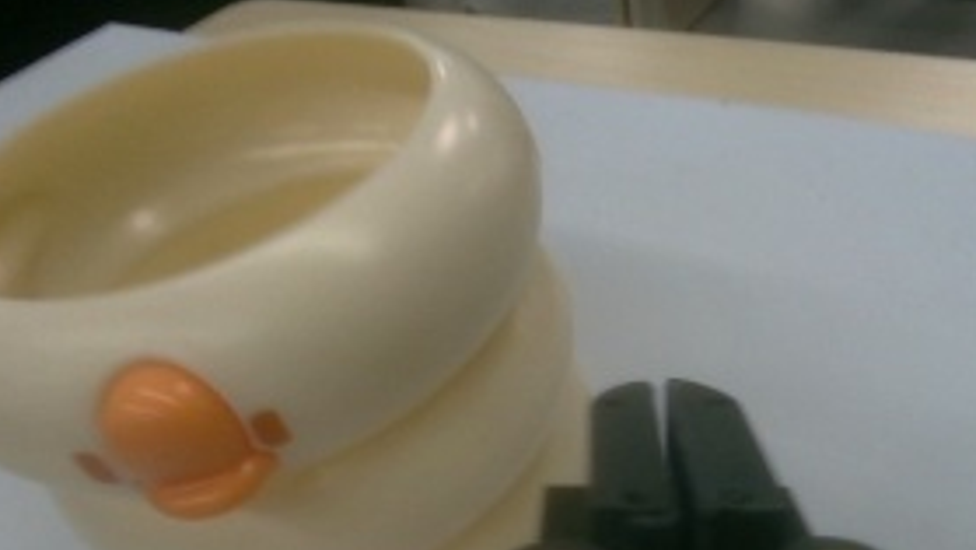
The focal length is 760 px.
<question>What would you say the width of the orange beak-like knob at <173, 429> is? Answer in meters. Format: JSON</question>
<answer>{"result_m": 0.02}</answer>
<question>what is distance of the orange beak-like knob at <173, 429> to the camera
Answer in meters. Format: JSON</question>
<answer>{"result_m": 0.09}</answer>
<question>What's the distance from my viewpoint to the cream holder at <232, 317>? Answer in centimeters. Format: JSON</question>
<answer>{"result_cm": 9}</answer>
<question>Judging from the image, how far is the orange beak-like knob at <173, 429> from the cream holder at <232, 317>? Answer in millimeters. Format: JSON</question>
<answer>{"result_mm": 15}</answer>
